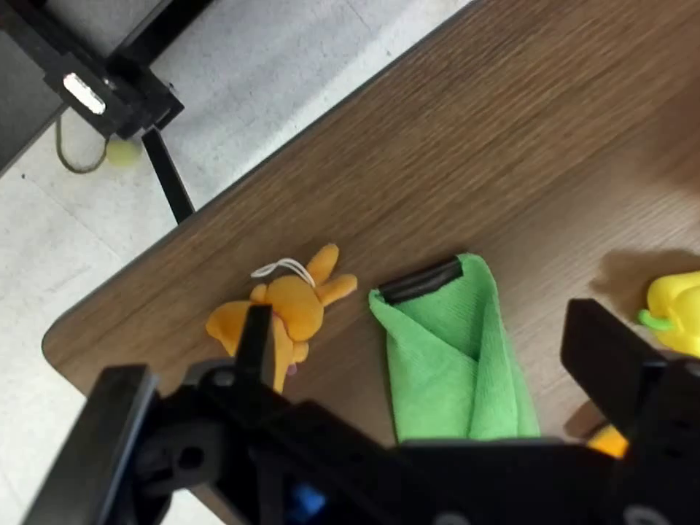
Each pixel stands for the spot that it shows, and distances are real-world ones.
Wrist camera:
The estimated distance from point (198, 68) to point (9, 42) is 26 inches.
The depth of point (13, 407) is 43 inches.
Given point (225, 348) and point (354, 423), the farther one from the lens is point (354, 423).
